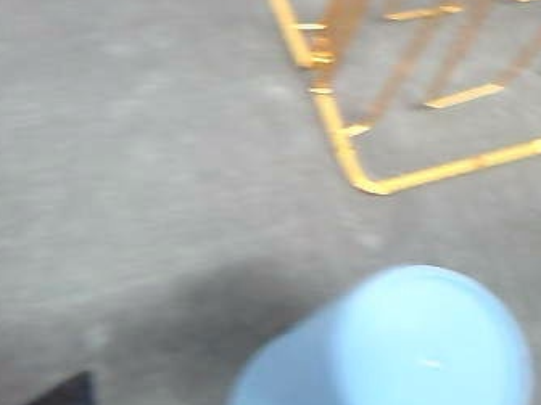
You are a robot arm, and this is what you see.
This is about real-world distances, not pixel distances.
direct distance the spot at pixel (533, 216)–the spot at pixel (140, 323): 0.196 metres
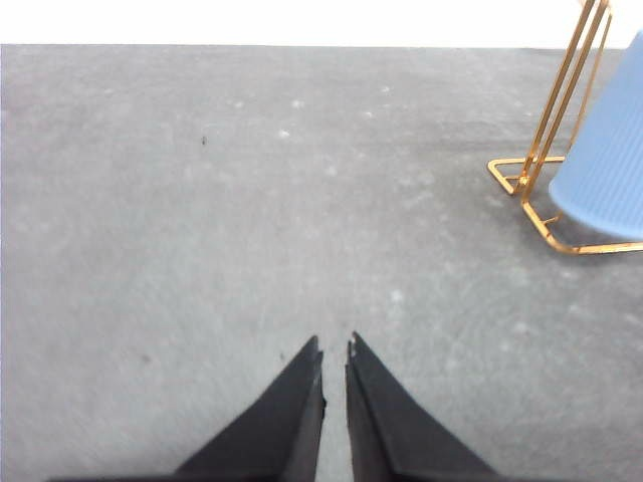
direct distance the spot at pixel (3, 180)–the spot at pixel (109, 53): 0.311 metres
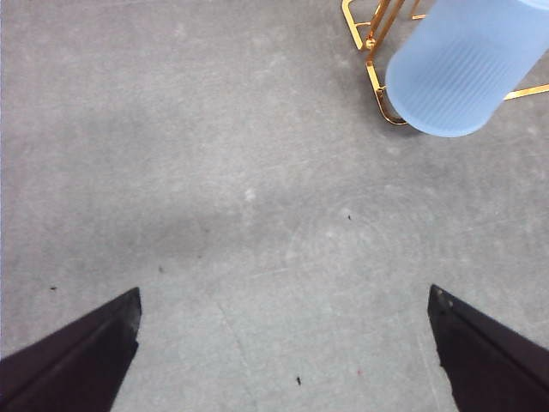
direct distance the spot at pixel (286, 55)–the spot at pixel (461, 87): 0.156 metres
